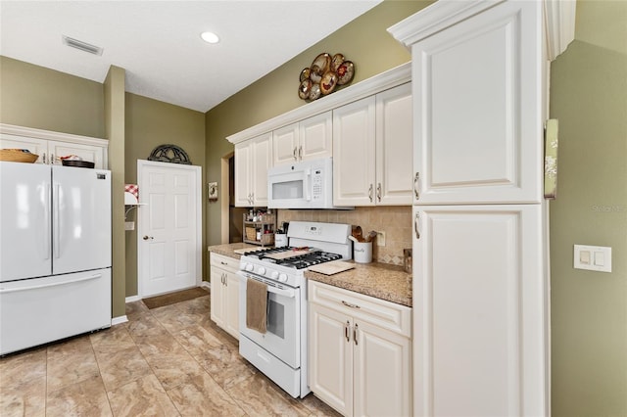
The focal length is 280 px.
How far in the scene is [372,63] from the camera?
2354 mm

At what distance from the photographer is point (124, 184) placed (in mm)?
3740

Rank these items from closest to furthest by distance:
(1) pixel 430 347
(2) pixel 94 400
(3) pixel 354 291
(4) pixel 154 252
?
(1) pixel 430 347 < (3) pixel 354 291 < (2) pixel 94 400 < (4) pixel 154 252

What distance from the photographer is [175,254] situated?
14.8ft

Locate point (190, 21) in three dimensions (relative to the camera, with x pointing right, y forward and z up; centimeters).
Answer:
(-109, 246, 167)

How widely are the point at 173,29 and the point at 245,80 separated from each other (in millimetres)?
1134

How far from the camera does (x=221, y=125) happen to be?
14.3ft

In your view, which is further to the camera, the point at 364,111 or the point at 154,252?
the point at 154,252

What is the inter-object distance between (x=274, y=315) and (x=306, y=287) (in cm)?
39

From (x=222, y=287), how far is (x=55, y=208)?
5.99 feet

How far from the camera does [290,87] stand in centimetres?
313

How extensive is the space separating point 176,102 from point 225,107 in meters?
0.80

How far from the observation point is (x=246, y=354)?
2.41 meters

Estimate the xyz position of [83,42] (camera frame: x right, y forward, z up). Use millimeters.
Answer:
(-2346, 2818, 1696)

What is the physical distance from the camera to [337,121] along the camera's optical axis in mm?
2205

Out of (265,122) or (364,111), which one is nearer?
(364,111)

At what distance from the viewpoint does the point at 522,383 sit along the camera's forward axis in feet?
3.50

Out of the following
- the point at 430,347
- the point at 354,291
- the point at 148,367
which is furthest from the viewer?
the point at 148,367

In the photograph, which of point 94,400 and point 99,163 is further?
point 99,163

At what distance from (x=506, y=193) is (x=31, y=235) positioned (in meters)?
3.81

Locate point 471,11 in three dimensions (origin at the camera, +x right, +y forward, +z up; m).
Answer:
(0.66, 1.15, 0.82)

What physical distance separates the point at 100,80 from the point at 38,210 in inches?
78.4

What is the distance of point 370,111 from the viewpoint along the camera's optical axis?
6.50 feet
